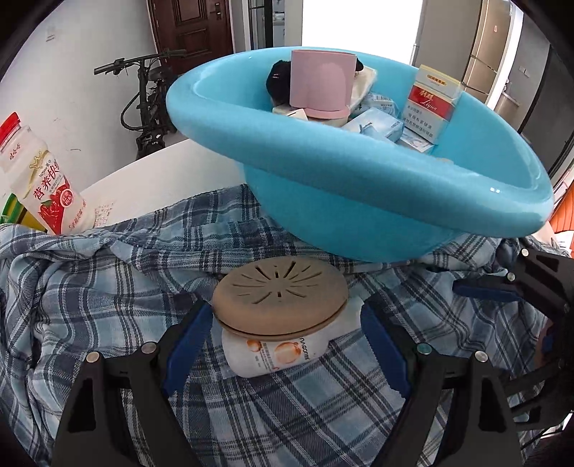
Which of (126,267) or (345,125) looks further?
(345,125)

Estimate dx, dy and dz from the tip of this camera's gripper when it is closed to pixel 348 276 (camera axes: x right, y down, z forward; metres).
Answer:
(0.048, -0.009, 0.034)

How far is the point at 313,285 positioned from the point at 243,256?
0.233 feet

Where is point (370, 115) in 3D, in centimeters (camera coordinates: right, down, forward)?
(8.6, -13.1, 18.8)

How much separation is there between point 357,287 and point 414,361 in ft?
0.317

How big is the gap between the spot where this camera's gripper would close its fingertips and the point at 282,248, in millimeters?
55

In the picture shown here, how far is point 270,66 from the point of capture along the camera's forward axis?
0.601ft

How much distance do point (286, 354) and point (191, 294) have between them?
0.292 ft

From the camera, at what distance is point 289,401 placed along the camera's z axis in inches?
4.85

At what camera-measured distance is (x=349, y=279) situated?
16.3 centimetres

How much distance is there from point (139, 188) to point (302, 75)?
22.4 cm

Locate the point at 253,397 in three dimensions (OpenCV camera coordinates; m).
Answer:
(-0.023, 0.107, 0.124)

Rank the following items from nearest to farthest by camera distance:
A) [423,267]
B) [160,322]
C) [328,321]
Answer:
[328,321], [160,322], [423,267]

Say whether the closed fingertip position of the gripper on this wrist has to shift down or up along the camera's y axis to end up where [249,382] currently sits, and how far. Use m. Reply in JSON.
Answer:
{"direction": "down", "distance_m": 0.061}

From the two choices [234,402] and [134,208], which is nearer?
[234,402]

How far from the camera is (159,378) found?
0.056m

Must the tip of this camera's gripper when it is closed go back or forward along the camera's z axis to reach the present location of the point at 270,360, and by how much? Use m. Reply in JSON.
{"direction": "back", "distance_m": 0.024}

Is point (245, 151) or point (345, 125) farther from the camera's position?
point (345, 125)

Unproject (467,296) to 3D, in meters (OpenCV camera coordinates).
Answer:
(0.133, 0.039, 0.118)

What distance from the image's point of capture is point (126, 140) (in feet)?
3.824

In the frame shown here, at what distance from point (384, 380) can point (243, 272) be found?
0.126 meters

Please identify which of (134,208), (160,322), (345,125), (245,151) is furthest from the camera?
(134,208)

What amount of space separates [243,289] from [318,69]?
17.8 centimetres

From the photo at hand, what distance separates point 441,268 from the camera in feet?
0.510

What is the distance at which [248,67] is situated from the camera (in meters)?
0.165

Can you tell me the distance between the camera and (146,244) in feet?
0.493

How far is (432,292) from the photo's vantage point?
14.9 centimetres
